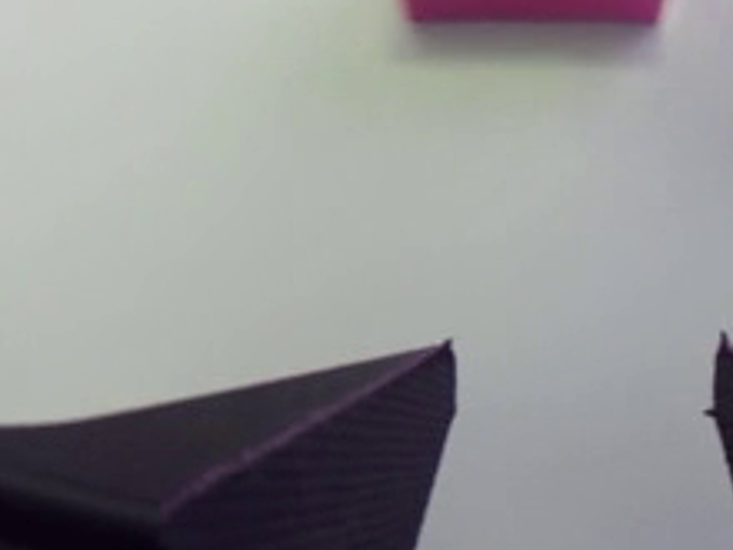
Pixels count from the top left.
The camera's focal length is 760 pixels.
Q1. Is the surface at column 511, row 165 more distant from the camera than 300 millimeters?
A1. No

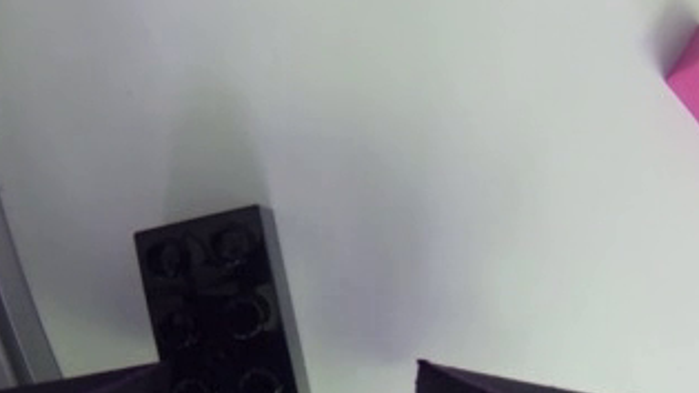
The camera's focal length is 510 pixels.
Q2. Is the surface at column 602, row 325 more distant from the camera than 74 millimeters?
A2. Yes

